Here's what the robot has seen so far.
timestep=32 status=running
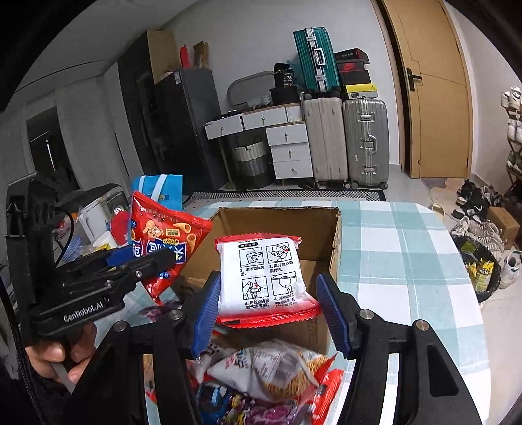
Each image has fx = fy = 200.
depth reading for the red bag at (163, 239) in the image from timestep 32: 16.4 cm
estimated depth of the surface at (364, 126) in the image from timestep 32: 123.3 cm
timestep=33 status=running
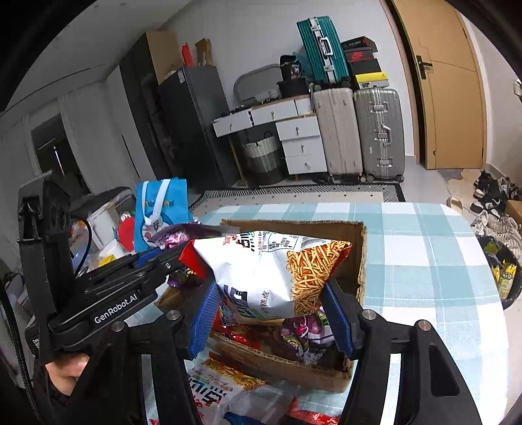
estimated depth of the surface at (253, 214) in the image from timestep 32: 30.5 cm
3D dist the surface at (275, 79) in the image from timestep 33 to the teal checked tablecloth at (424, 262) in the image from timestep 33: 200.7 cm
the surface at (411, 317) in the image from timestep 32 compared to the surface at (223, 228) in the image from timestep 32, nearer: The surface at (411, 317) in the image from timestep 32
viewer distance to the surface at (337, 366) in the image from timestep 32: 17.2 cm
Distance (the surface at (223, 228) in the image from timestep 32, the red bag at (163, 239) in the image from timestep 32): 16.5 cm
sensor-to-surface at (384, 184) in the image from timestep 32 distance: 142.1 cm
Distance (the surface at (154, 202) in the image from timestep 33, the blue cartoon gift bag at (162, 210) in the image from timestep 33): 3.3 cm
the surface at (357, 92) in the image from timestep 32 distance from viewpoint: 120.6 cm
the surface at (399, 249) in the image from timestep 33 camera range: 27.6 cm
